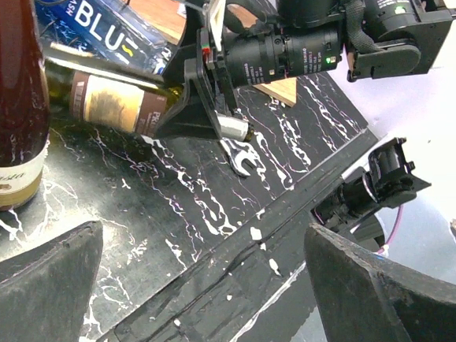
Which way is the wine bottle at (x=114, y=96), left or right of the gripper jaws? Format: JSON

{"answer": "left"}

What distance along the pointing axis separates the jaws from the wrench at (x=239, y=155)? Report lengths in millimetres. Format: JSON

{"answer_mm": 302}

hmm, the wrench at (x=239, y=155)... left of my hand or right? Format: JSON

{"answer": "right"}

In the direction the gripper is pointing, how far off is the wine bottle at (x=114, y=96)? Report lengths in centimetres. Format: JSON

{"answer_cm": 22.7}

